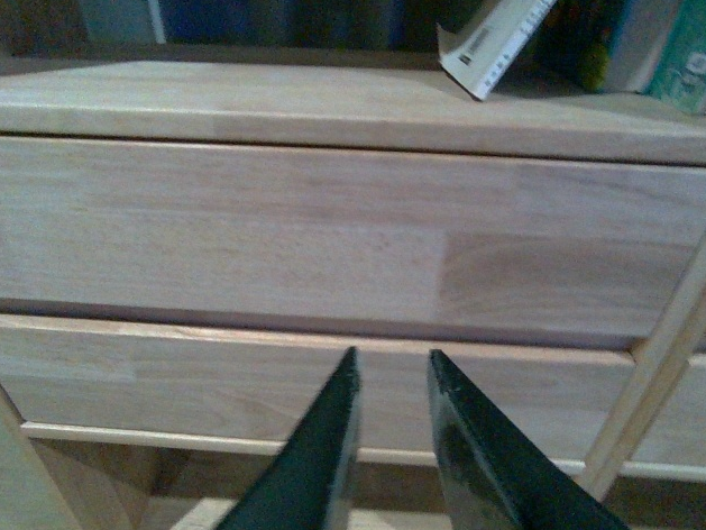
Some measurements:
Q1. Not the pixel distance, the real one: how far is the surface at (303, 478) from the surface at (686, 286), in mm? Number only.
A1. 334

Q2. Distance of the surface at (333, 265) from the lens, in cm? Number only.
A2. 30.9

